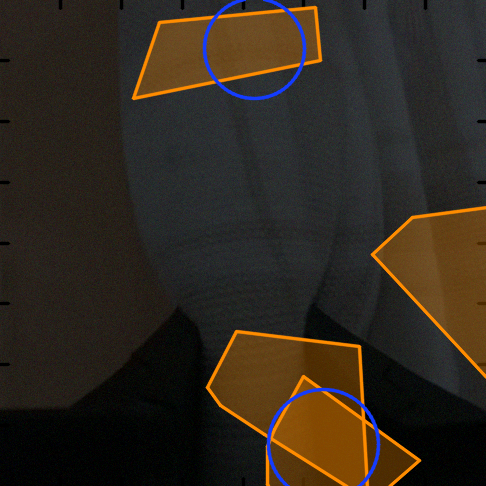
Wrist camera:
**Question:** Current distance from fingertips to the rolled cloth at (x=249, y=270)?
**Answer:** I estimate 2.6 centimeters.

